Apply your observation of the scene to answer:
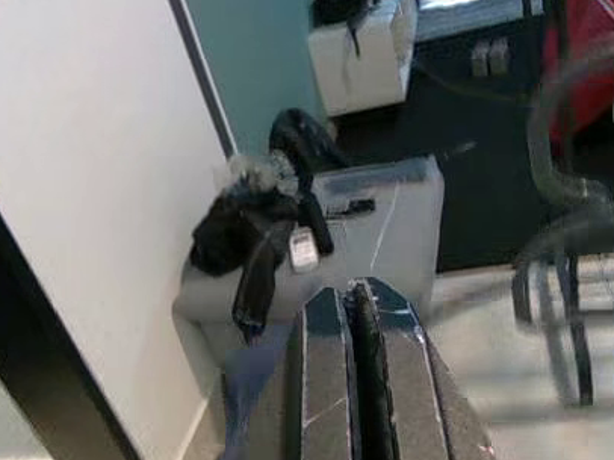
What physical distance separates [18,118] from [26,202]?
0.128 metres

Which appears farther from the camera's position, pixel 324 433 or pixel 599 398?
pixel 599 398

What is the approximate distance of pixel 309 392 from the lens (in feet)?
0.258

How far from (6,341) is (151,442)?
0.319 metres

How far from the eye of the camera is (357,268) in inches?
45.61

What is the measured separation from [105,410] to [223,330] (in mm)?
294

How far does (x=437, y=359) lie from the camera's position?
3.33 inches

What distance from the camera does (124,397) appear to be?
103.9cm

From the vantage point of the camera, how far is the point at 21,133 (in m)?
0.923

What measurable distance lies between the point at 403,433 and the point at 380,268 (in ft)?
3.559

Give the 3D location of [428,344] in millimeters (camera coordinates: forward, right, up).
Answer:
(86, 17, -16)

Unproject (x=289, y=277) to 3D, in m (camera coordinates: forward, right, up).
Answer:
(1.178, -0.034, -0.091)

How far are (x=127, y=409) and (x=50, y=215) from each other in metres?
0.354

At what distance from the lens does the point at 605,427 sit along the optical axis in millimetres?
1144

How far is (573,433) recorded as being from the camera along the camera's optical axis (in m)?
1.144

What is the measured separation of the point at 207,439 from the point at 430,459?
49.17 inches

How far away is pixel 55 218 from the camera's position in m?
0.958

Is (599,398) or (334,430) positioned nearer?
(334,430)

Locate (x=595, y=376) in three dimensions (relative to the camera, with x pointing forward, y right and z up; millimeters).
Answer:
(1252, 589, -299)

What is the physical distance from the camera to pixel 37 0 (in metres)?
0.990
